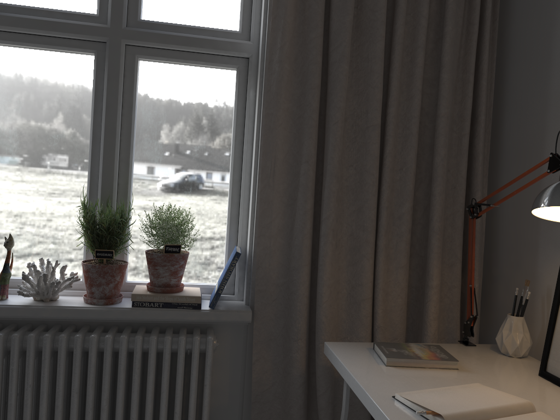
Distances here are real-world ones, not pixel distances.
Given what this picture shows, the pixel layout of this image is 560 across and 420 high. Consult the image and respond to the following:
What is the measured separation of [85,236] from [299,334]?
801mm

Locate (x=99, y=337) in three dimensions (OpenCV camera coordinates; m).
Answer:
(-0.60, 0.43, 1.63)

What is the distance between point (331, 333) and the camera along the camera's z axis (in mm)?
1665

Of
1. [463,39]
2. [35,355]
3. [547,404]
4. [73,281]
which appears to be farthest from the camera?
[463,39]

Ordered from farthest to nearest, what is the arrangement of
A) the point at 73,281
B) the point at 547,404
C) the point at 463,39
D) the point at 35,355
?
the point at 463,39 → the point at 73,281 → the point at 35,355 → the point at 547,404

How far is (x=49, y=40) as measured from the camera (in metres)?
1.74

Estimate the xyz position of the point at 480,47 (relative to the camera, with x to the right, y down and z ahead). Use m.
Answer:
(0.74, -0.59, 1.79)

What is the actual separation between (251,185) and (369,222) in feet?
1.51

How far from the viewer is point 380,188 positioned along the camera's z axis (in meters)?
1.73

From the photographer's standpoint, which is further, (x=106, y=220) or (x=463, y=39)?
(x=463, y=39)

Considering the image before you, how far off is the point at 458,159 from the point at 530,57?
42 cm

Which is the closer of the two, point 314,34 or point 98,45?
point 314,34

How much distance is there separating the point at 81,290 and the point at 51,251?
181 millimetres

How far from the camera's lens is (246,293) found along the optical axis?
1.79 meters

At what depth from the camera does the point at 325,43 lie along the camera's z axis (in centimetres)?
175

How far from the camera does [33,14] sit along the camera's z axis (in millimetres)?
1729

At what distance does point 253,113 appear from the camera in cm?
184

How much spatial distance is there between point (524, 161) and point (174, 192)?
1.26 metres

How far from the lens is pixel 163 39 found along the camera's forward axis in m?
1.78

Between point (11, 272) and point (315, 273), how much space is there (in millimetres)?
1048

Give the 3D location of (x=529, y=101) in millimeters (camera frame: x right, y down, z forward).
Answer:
(857, -366, 1668)

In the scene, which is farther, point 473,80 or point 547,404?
point 473,80

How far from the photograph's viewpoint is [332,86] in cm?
167
